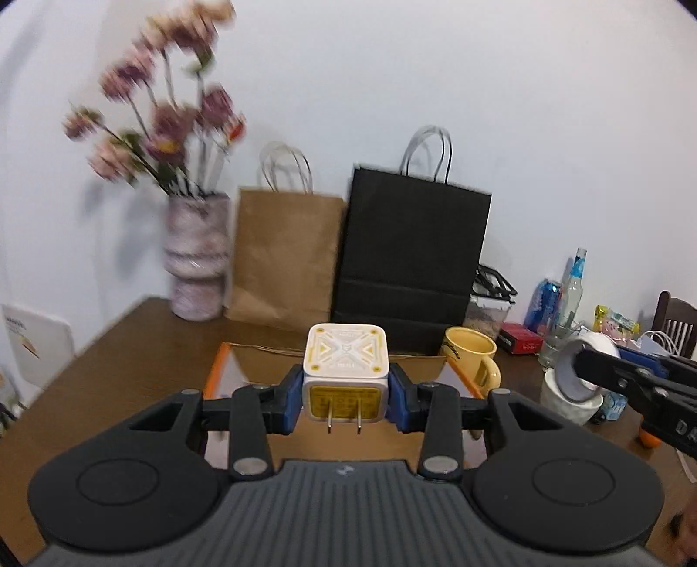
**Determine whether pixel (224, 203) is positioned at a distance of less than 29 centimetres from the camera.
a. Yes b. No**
b

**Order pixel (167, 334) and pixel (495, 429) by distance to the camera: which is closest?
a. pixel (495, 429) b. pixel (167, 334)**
a

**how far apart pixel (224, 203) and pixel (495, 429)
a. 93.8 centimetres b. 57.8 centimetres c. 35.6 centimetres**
b

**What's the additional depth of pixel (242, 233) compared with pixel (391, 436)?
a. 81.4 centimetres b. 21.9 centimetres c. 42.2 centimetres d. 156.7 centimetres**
b

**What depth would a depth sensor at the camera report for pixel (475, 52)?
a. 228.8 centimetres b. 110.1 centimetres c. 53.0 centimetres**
c

